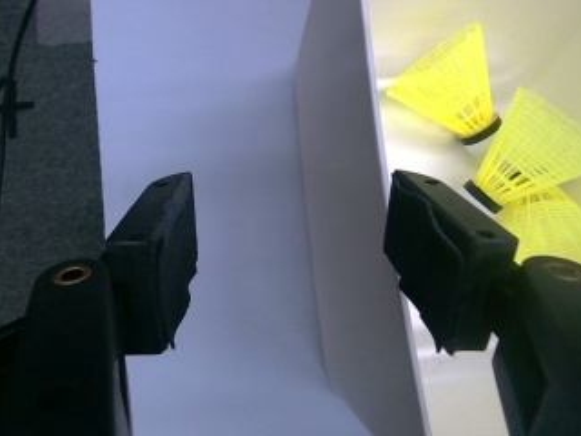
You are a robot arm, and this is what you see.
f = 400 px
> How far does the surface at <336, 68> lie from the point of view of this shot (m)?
0.159
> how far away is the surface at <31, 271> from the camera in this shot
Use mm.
805
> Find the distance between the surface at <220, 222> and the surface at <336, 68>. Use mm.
131
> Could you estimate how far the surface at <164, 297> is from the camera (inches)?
3.2
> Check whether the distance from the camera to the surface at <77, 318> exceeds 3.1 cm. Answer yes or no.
Yes
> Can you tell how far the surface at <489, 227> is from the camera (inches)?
3.2
